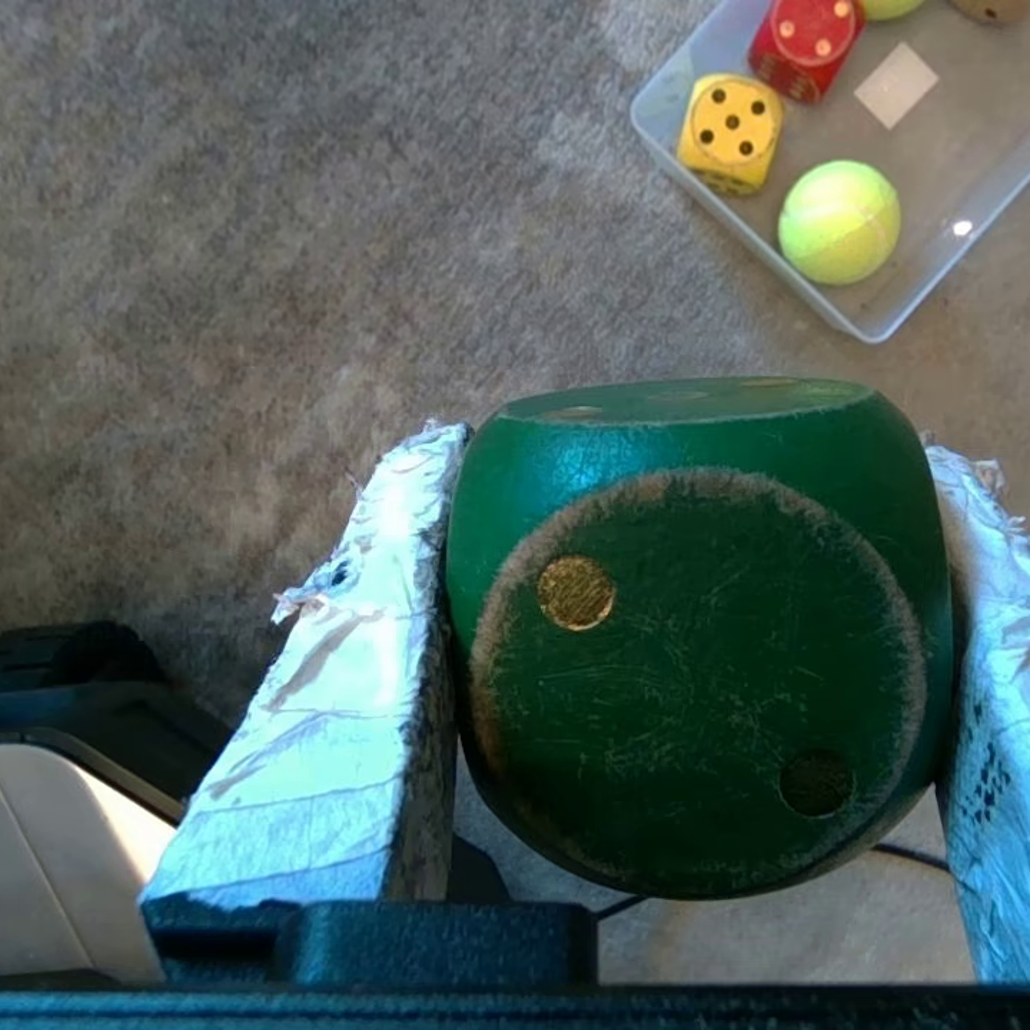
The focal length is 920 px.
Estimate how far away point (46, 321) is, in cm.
56.0
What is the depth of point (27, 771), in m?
0.33
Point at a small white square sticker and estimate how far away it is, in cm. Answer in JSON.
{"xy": [896, 83], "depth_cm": 52.6}
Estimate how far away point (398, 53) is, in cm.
53.7
